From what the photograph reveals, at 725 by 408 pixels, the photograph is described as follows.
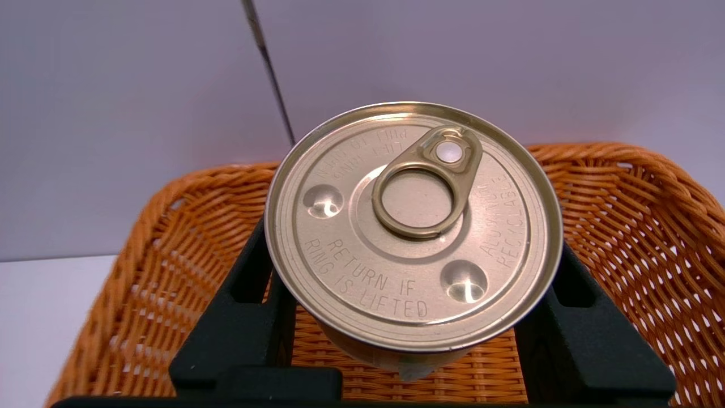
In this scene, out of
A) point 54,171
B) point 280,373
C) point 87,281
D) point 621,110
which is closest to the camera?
point 280,373

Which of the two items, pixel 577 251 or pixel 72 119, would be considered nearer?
pixel 72 119

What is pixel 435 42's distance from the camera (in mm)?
172

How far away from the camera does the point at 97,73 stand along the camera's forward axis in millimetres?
180

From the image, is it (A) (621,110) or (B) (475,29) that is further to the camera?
(A) (621,110)

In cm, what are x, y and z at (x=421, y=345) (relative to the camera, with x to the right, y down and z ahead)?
(1.1, 2.7, 7.2)

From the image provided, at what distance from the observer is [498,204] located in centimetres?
8.9

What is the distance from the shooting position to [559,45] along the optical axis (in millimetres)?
175

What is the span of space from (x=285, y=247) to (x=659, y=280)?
0.204 m

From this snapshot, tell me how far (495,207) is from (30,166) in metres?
0.278

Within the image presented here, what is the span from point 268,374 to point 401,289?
0.030 meters

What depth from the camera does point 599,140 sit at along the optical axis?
0.222m

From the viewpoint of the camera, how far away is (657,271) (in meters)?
0.191

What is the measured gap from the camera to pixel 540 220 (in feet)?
0.287

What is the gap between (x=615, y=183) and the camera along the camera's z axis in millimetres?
211

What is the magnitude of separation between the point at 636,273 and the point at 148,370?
261 mm

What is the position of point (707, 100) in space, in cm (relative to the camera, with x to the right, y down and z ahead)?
(19.0, -5.9, 20.3)

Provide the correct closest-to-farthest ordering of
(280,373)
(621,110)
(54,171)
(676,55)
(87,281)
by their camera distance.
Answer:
(280,373) < (676,55) < (621,110) < (54,171) < (87,281)

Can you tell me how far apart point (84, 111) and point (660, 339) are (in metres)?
0.324

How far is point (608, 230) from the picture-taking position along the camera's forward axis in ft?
0.715

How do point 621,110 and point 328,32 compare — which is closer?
point 328,32

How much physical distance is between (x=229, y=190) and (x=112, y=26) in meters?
0.099

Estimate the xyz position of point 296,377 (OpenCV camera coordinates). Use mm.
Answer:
(-12, 30, 65)
